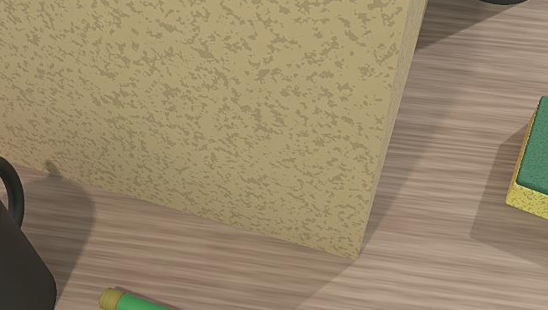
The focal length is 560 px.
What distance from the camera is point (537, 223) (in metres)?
0.41

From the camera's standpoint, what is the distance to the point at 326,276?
0.38 metres

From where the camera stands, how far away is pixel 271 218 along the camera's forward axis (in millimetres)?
384

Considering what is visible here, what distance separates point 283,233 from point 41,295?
0.523ft

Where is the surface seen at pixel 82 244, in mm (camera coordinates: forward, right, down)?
(401, -135, 63)

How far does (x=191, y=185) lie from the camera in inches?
15.18

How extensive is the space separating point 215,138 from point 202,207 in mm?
85

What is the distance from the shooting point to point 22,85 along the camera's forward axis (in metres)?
0.36

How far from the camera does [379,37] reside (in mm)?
240

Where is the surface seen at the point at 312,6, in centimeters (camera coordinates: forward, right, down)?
(24.0, 1.7, -6.4)

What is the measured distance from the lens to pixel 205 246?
399 mm

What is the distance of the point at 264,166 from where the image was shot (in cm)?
34.1

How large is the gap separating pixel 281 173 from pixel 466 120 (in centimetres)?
20.8

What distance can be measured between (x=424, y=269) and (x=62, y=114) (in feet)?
0.87

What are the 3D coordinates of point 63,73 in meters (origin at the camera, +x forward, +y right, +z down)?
(0.336, -0.125, -0.048)

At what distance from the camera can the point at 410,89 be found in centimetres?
49.3
